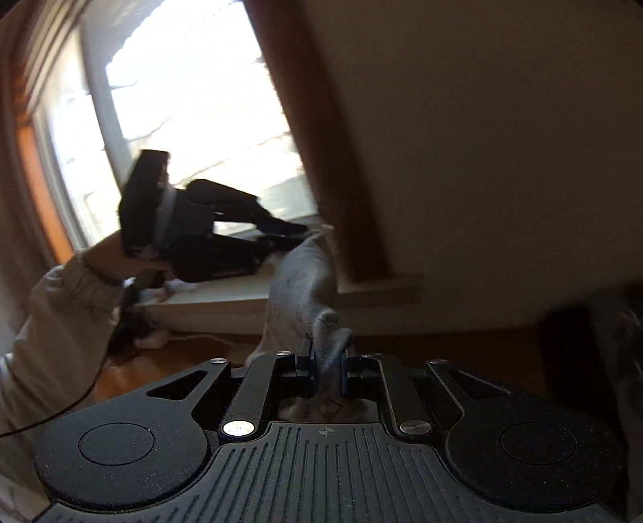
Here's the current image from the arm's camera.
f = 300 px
From the lens, the wooden table near (x=161, y=362) is about 64.8 cm away.
The depth at the spot at pixel (x=440, y=40) is 27.8 cm.
Comparing the garment near (x=302, y=281) with the spot at pixel (x=214, y=323), the nearer to the camera is the garment near (x=302, y=281).
Straight-line distance, the spot at pixel (x=441, y=150) to the wooden table near (x=161, y=362): 73.1 cm.
Measured from the camera, the spot at pixel (x=522, y=175) is 32.4 cm away.
